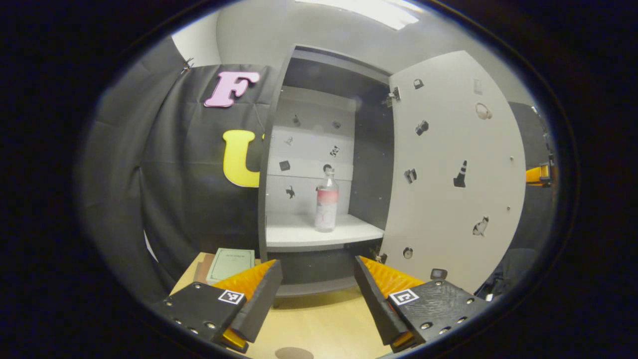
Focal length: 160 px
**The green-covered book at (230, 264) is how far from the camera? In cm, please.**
The camera is 47 centimetres from the green-covered book at (230, 264).

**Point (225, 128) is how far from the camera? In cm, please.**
The camera is 68 centimetres from point (225, 128).

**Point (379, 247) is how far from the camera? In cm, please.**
The camera is 46 centimetres from point (379, 247).

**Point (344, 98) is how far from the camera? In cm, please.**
The camera is 67 centimetres from point (344, 98).

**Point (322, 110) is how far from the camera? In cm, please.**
The camera is 65 centimetres from point (322, 110).

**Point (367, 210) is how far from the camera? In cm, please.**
The camera is 57 centimetres from point (367, 210).

